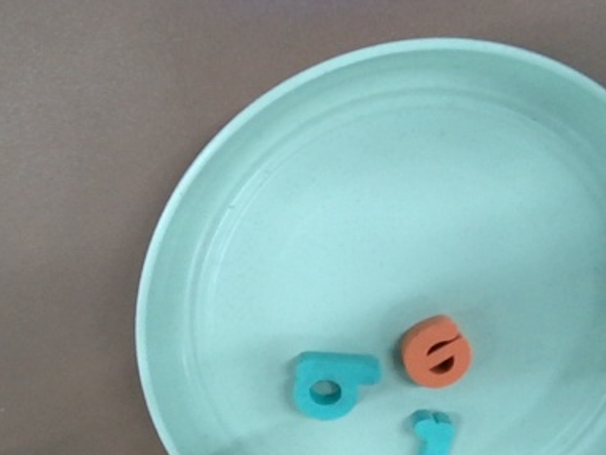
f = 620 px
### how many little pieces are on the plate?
there are three little pieces in view.

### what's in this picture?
a pale blue-green plate on a brownish surface, with some small teal and orange letter-like pieces on it.

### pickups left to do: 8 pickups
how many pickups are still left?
there are 8 pickups left.

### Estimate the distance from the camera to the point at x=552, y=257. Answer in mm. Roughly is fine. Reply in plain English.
In this image, the depth of the point at x=552, y=257 is roughly 220mm.

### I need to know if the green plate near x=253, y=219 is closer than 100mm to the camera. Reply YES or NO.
NO.

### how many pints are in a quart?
2 pints

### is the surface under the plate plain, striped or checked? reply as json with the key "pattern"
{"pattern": "plain"}

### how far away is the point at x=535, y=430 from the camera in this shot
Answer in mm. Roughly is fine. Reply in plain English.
Measured from the camera, the point at x=535, y=430 is 234mm away.

